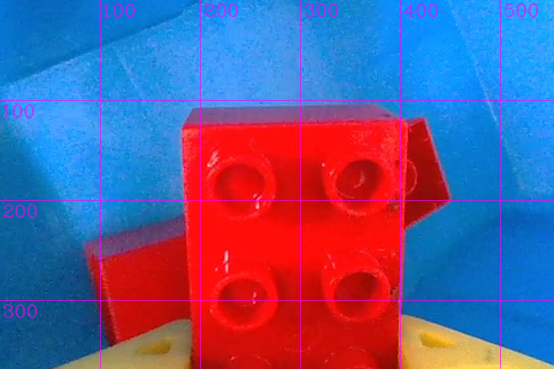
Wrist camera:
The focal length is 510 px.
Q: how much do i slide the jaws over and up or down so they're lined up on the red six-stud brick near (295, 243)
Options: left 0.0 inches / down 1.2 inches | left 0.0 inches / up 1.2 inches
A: left 0.0 inches / up 1.2 inches
